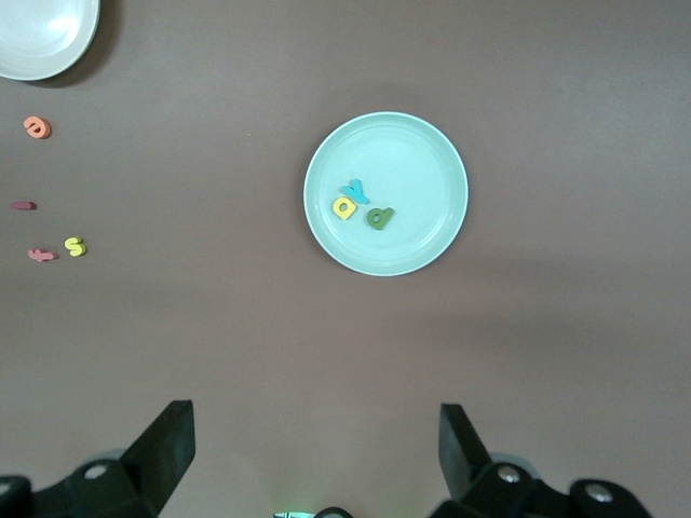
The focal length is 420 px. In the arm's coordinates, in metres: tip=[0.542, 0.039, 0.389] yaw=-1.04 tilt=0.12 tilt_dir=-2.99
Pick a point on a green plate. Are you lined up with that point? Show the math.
Green plate: at (416, 172)
Spot straight below the gripper: (349, 239)
Offset right in the picture: about 0.083 m
Offset up in the picture: about 0.084 m
Picture right, in the arm's axes = (cos(yaw), sin(yaw)) = (cos(-1.04), sin(-1.04)) = (0.506, -0.862)
Picture up, in the arm's axes = (-sin(yaw), cos(yaw)) = (0.862, 0.506)
Move = offset right * picture right + offset up * picture up = 0.083 * (0.506, -0.862) + 0.084 * (0.862, 0.506) = (0.114, -0.029) m
Target = tip + move = (0.542, 0.039) + (0.114, -0.029) = (0.656, 0.010) m
Length of the move = sqrt(0.114^2 + (-0.029)^2) = 0.118 m
Lined up (within 0.02 m)? 0.118 >= 0.02, so no
